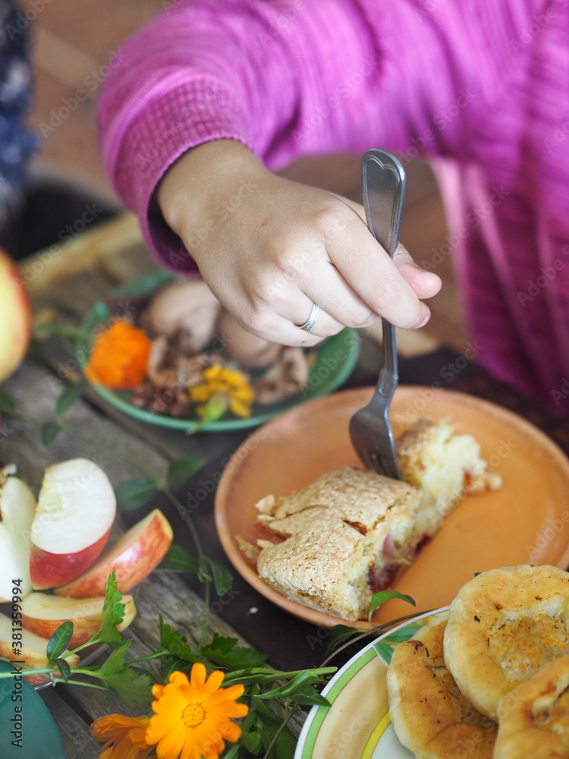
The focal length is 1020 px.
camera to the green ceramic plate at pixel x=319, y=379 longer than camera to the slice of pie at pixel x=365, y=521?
Yes.
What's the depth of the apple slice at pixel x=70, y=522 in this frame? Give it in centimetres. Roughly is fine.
48 cm.
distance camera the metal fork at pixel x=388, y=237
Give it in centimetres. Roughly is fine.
44 cm.
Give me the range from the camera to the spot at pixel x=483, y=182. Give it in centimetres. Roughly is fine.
68 cm.
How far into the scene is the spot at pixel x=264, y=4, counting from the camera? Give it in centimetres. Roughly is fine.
62 cm.
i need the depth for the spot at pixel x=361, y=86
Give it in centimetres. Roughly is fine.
65 cm.
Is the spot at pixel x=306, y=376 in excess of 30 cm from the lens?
Yes.
